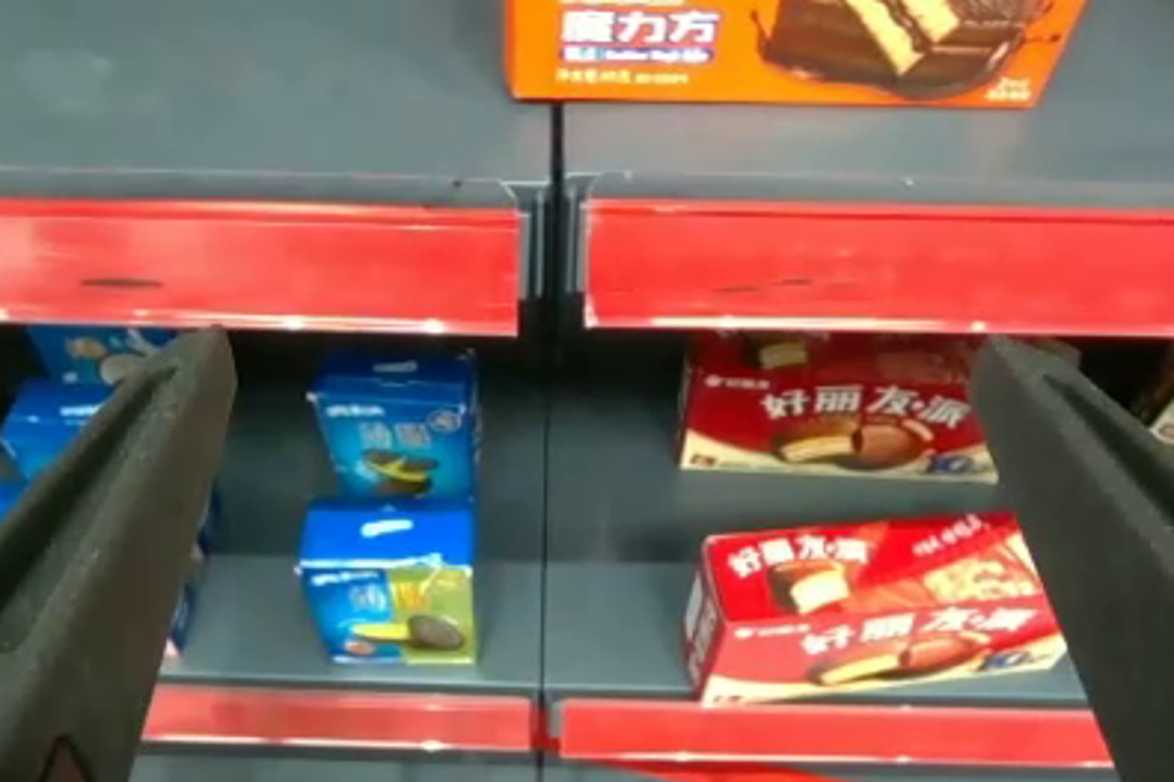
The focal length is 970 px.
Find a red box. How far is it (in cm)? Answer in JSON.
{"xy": [836, 611], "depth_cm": 52.1}
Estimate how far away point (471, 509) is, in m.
0.54
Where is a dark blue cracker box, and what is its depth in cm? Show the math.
Position in the image: (396, 402)
Edge pixels: (322, 425), (477, 425)
Size in the image = 477 - 322 = 155 px
Real size ≈ 9.7 cm
Depth = focal length × real size / size in the image = 970 × 9.7 / 155 = 60.7 cm
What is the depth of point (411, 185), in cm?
29.4
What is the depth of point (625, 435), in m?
0.73
